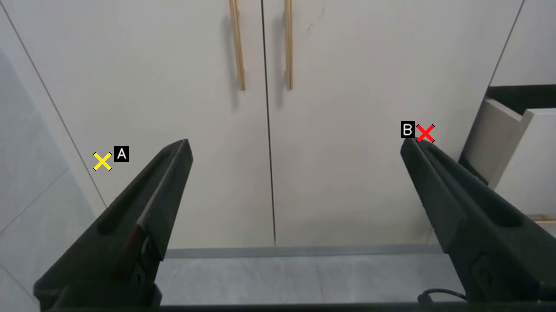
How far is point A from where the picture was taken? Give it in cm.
59.0 centimetres.
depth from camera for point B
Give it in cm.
55.7 centimetres.
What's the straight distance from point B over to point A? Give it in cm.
66.1 centimetres.
